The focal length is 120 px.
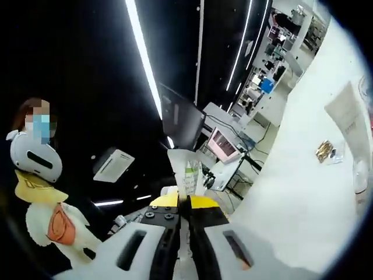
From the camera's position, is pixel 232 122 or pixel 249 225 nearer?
pixel 249 225

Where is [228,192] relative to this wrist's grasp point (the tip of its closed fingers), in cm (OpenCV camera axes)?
(65.8, 73.8, 156.3)

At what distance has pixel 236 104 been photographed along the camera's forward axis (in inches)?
222.62

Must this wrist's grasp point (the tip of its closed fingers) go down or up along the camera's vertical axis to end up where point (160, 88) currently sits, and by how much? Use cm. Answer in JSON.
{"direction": "up", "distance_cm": 38.6}

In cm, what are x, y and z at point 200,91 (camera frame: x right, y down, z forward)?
(55.6, -171.8, 411.1)

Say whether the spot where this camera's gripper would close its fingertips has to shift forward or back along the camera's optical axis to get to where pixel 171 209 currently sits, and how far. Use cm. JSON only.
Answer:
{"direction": "back", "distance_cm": 5.0}

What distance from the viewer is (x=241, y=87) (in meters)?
5.518

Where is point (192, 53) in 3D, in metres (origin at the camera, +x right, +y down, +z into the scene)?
(0.186, -2.141, 2.486)

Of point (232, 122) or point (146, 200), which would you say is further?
point (146, 200)

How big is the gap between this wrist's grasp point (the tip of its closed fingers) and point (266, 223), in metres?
0.330

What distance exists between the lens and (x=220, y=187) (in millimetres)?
653

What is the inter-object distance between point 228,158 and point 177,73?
2591 mm

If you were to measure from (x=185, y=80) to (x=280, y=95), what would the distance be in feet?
8.002

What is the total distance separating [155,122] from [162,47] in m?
1.990

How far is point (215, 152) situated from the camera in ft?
3.276

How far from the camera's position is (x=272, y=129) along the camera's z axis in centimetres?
279.2

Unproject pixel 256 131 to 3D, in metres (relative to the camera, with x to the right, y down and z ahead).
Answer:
(2.180, -0.271, 3.300)

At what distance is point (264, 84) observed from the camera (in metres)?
2.184

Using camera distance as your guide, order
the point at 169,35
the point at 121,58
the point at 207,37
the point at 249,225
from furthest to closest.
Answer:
the point at 207,37, the point at 169,35, the point at 121,58, the point at 249,225

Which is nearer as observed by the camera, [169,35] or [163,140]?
[169,35]

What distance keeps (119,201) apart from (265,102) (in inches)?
218.32

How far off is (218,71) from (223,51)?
2.735ft

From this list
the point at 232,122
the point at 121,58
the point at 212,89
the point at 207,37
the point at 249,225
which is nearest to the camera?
the point at 249,225

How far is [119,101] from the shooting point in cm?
205.1

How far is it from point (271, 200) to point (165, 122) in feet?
3.132

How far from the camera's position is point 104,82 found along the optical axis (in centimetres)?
154.5

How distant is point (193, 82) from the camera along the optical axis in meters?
3.434
